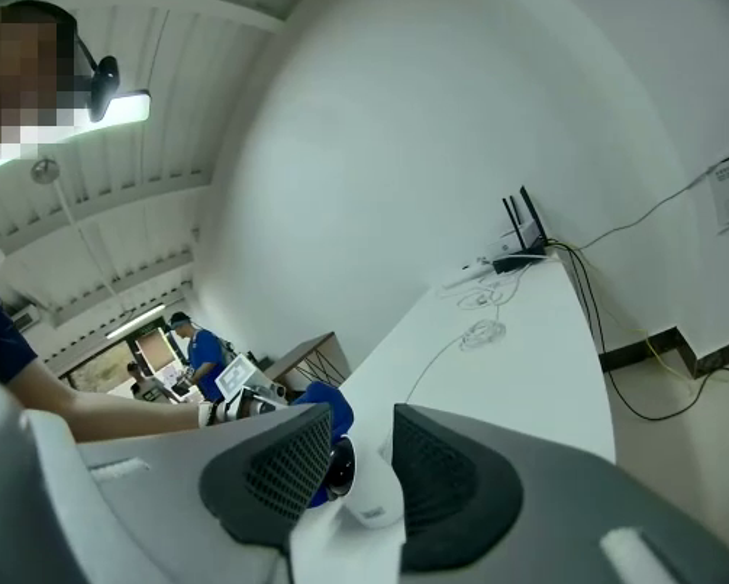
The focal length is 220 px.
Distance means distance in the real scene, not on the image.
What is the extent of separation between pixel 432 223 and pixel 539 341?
2.486 feet

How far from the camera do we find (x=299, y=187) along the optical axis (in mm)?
1277

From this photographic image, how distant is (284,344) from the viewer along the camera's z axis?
220.2 centimetres

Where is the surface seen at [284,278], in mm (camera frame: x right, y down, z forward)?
(-651, -108, 1730)

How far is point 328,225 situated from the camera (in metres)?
1.274

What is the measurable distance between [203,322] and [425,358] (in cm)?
473.4

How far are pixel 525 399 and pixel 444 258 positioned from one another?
82.7cm

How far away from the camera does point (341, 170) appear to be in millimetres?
1076

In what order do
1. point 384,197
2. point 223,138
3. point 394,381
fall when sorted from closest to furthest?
point 394,381 → point 384,197 → point 223,138

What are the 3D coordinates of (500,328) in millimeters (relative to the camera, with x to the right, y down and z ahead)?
(282, 74, 406)

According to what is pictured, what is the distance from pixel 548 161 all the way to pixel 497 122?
236 mm

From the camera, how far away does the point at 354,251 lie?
1.249m

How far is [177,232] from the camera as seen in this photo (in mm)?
2385

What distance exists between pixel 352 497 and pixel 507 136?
1.094m

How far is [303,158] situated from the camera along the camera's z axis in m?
1.170

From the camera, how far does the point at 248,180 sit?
1.518 m

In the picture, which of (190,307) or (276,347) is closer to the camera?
(276,347)

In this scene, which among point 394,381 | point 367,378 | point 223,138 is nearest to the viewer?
point 394,381

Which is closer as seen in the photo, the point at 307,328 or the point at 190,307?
the point at 307,328

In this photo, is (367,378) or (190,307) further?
(190,307)

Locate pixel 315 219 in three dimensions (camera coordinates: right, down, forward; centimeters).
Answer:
(-30.6, -45.2, 131.2)

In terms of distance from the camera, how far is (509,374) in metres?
0.283

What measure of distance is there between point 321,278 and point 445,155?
41.55 inches
